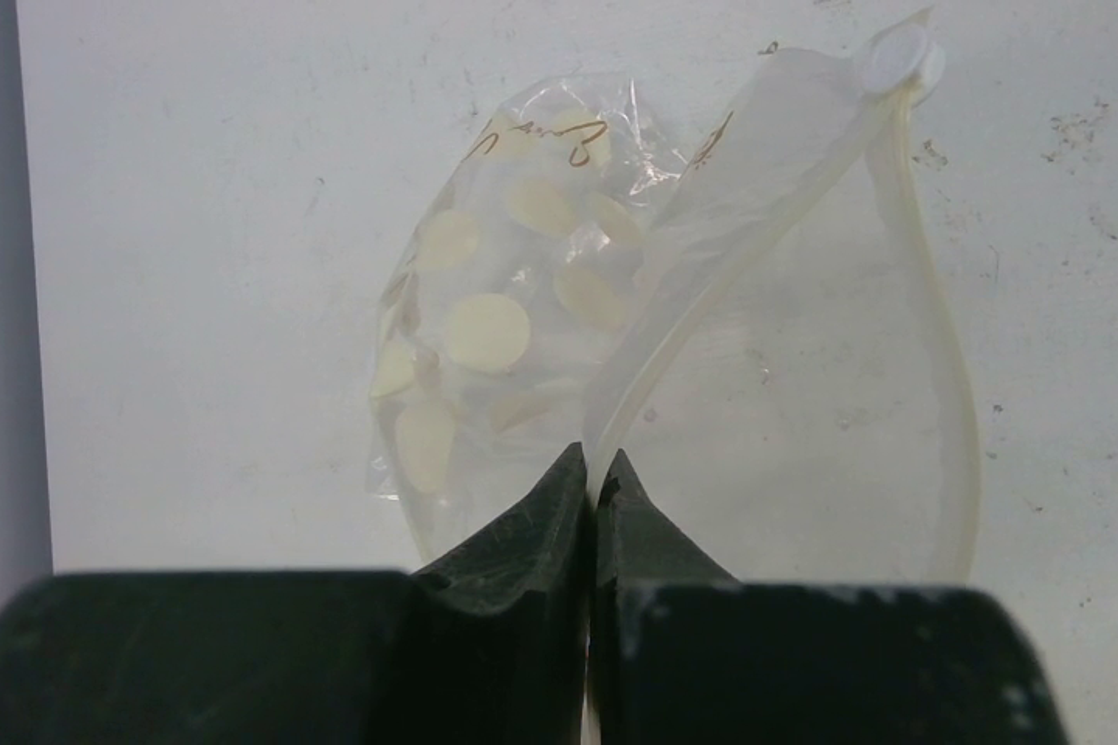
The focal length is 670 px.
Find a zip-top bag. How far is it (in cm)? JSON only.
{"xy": [496, 342], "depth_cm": 35.1}
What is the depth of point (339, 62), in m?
0.381
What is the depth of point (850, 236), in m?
0.333
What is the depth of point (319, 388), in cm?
37.3
